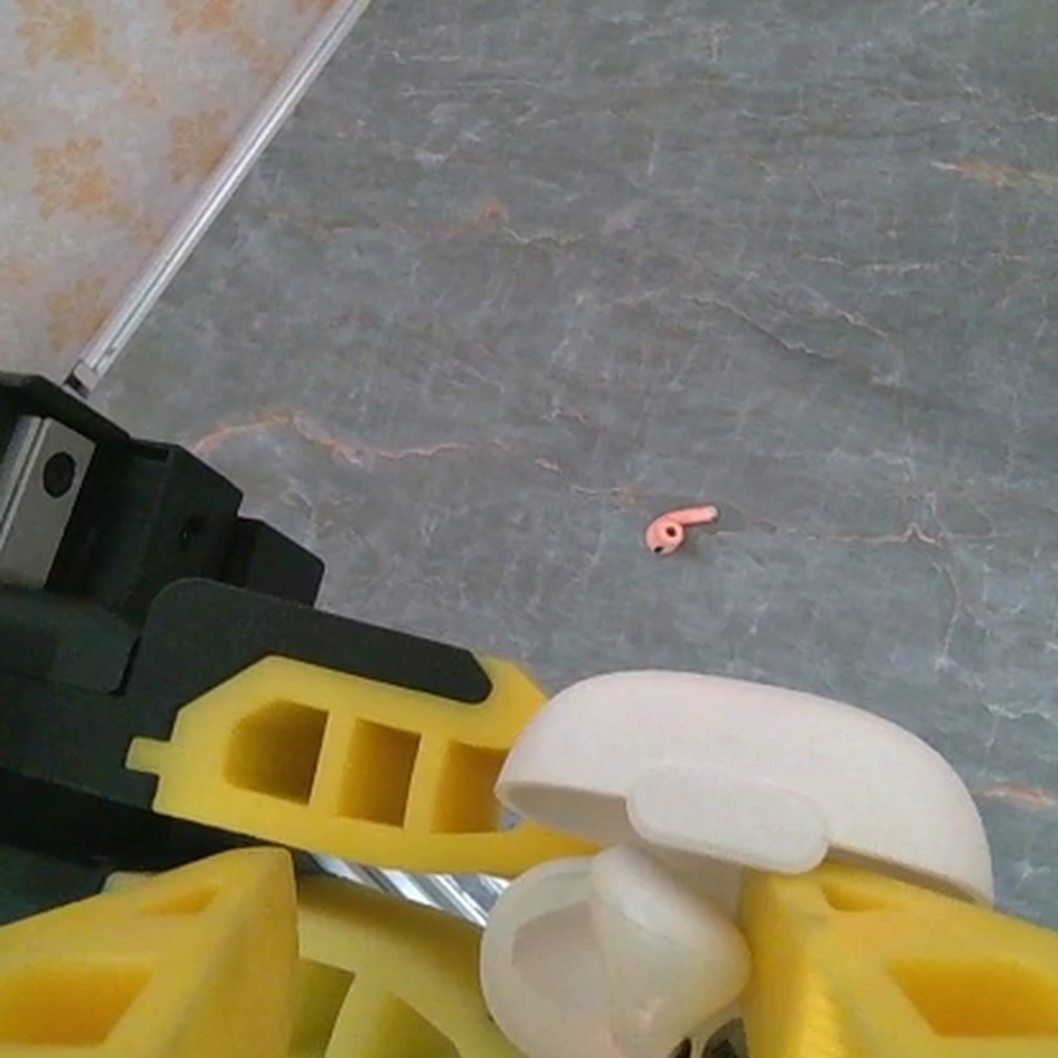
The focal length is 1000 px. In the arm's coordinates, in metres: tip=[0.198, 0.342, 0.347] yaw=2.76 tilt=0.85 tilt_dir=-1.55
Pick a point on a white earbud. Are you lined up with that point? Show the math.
White earbud: at (619, 949)
Spot straight below the gripper: (547, 890)
Gap right in the image ~ 0.009 m
Gap up in the image ~ -0.005 m
Image right, in the arm's axes = (cos(yaw), sin(yaw)) = (cos(2.76), sin(2.76)) = (-0.928, 0.372)
Image up, in the arm's axes = (-sin(yaw), cos(yaw)) = (-0.372, -0.928)
Move = gap right * image right + gap up * image up = 0.009 * (-0.928, 0.372) + (-0.005) * (-0.372, -0.928) = (-0.006, 0.008) m
Target = tip + move = (0.198, 0.342) + (-0.006, 0.008) = (0.192, 0.350) m
Length of the move = sqrt((-0.006)**2 + 0.008**2) = 0.010 m
Lined up (within 0.02 m)? 0.010 < 0.02, so yes
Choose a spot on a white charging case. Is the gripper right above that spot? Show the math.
White charging case: at (747, 796)
Spot straight below the gripper: (547, 890)
Gap right in the image ~ 0.022 m
Gap up in the image ~ 0.009 m
Image right, in the arm's axes = (cos(yaw), sin(yaw)) = (cos(2.76), sin(2.76)) = (-0.928, 0.372)
Image up, in the arm's axes = (-sin(yaw), cos(yaw)) = (-0.372, -0.928)
Move = gap right * image right + gap up * image up = 0.022 * (-0.928, 0.372) + 0.009 * (-0.372, -0.928) = (-0.024, 0.000) m
Target = tip + move = (0.198, 0.342) + (-0.024, 0.000) = (0.174, 0.342) m
Length of the move = sqrt((-0.024)**2 + 0.000**2) = 0.024 m
Lined up (within 0.02 m)? 0.024 >= 0.02, so no
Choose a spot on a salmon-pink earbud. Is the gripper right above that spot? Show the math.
Salmon-pink earbud: at (678, 527)
Spot straight below the gripper: (547, 890)
Gap right in the image ~ -0.065 m (measured parallel to the ground, though from here the point appears right of the landing spot)
Gap up in the image ~ 0.135 m
Image right, in the arm's axes = (cos(yaw), sin(yaw)) = (cos(2.76), sin(2.76)) = (-0.928, 0.372)
Image up, in the arm's axes = (-sin(yaw), cos(yaw)) = (-0.372, -0.928)
Move = gap right * image right + gap up * image up = -0.065 * (-0.928, 0.372) + 0.135 * (-0.372, -0.928) = (0.010, -0.149) m
Target = tip + move = (0.198, 0.342) + (0.010, -0.149) = (0.208, 0.193) m
Length of the move = sqrt(0.010**2 + (-0.149)**2) = 0.149 m
Lined up (within 0.02 m)? 0.149 >= 0.02, so no
